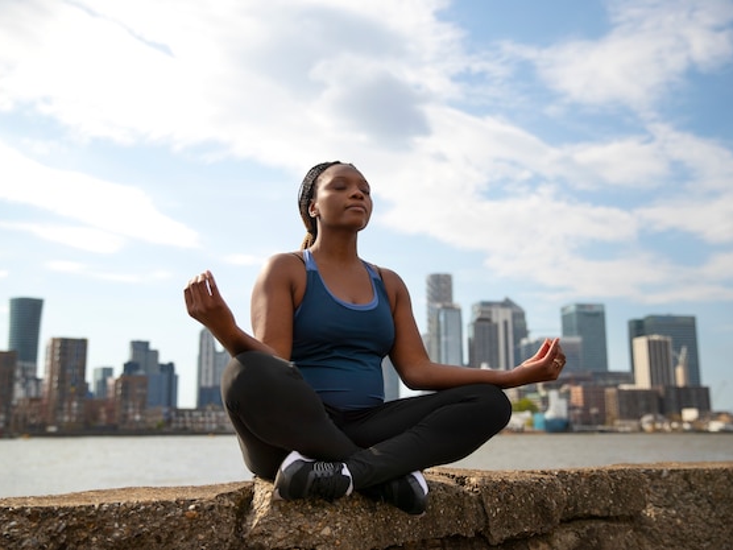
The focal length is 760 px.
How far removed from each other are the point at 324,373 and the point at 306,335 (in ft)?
0.57

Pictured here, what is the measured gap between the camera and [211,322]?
2624mm

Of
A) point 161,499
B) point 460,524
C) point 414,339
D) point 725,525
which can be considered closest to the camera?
point 161,499

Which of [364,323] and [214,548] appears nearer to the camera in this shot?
[214,548]

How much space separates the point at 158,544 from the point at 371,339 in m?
1.20

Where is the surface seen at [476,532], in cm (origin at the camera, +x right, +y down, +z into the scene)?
(45, 105, 310)

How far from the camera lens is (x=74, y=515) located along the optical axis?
2389mm

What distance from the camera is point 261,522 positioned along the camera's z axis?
2588 millimetres

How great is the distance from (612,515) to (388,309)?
1.48 m

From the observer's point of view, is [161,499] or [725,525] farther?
[725,525]

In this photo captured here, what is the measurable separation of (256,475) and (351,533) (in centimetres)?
53

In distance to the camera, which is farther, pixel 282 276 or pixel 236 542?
pixel 282 276

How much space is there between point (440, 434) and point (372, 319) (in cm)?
59

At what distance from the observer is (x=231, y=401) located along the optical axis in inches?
107

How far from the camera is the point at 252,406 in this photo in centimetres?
267

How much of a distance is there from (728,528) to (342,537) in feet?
8.71

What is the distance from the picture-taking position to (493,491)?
3.15m

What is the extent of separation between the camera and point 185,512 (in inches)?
99.8

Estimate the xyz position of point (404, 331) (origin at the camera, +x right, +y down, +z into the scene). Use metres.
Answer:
(0.18, 0.27, 3.56)

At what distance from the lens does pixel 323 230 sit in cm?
350

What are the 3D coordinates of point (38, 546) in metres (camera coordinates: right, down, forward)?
(-1.01, 0.84, 2.34)

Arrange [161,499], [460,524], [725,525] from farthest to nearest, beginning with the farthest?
[725,525], [460,524], [161,499]

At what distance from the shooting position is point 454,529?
9.83 ft
